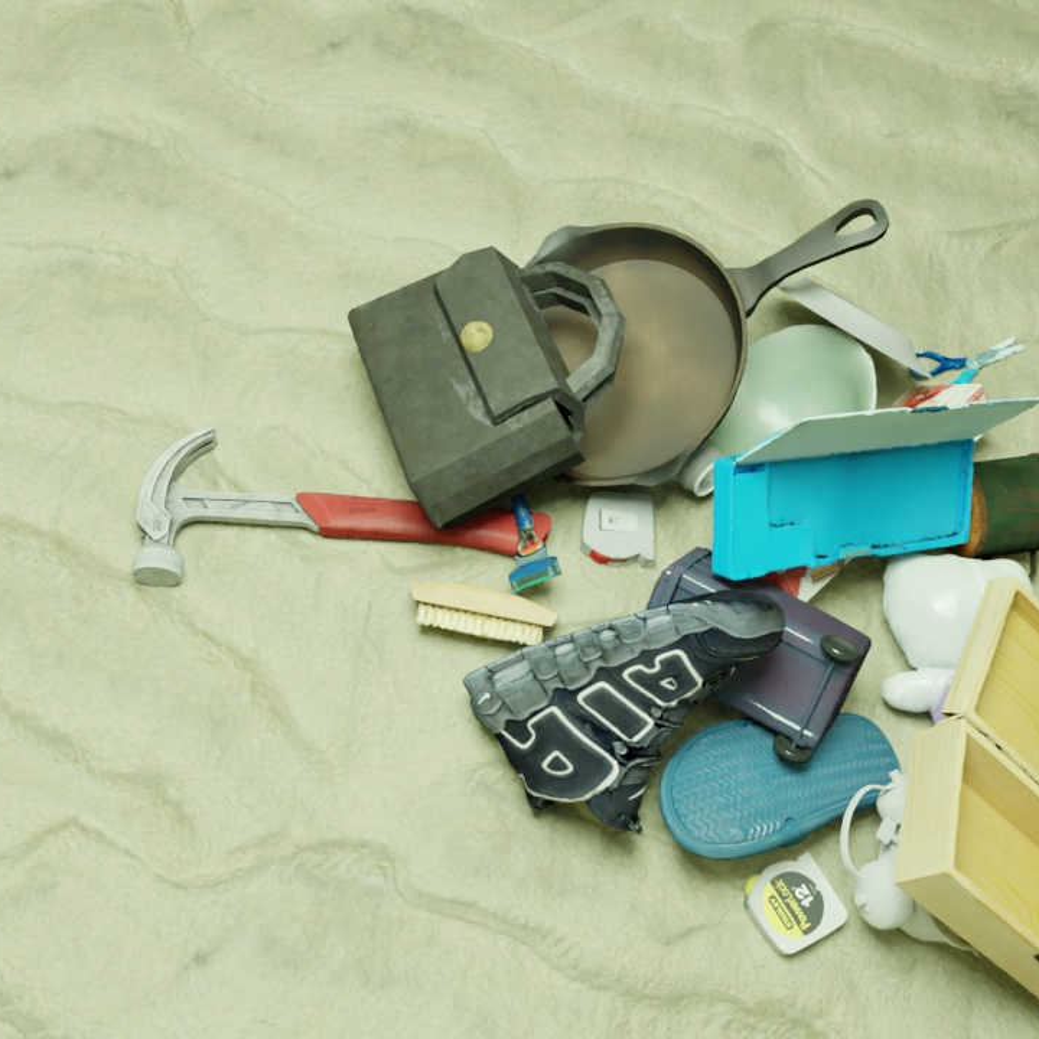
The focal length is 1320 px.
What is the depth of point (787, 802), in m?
0.973
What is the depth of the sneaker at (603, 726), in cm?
93.6
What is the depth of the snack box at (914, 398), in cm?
111.0
